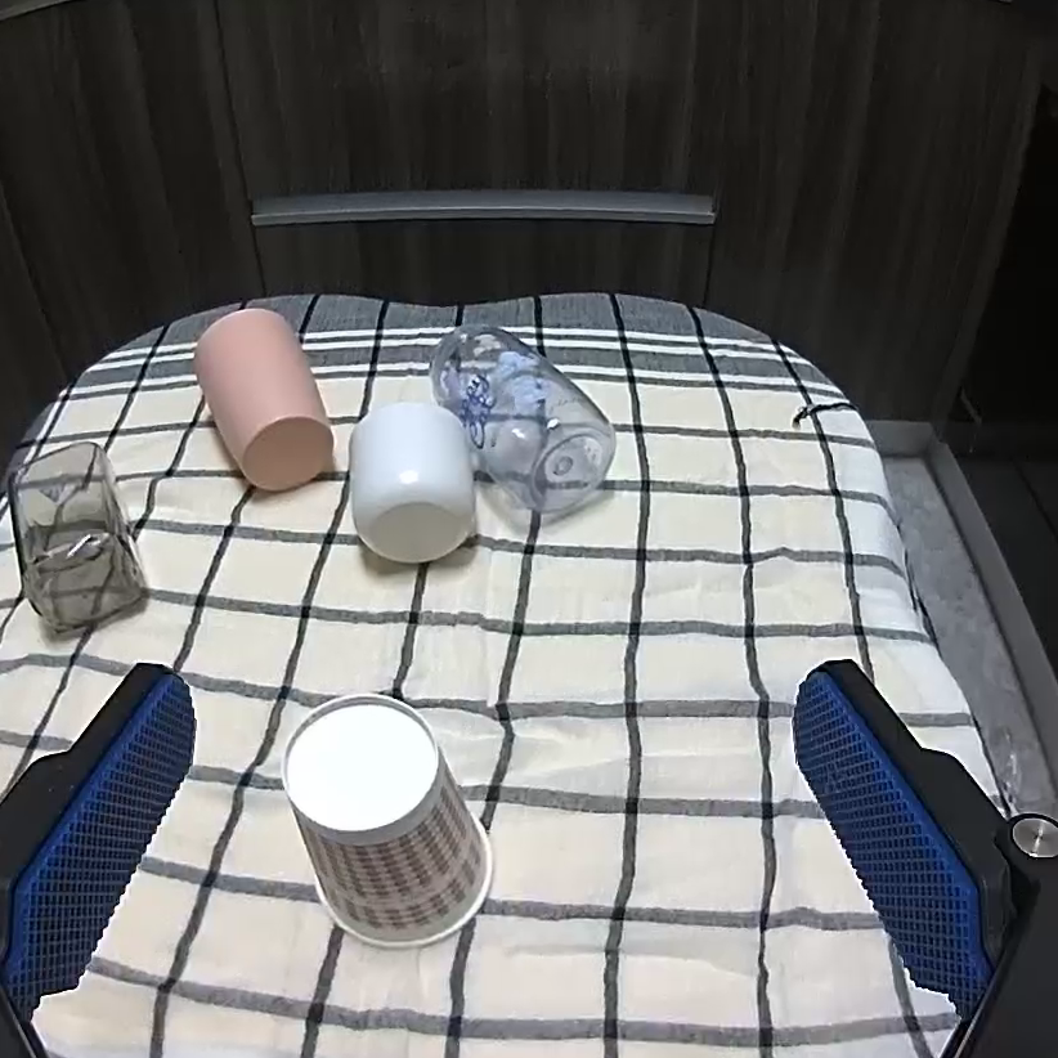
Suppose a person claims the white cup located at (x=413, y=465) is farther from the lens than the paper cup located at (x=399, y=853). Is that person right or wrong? right
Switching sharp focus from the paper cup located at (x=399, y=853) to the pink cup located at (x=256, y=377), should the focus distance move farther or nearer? farther
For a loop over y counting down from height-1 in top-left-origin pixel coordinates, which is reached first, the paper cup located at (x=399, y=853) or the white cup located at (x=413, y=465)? the paper cup
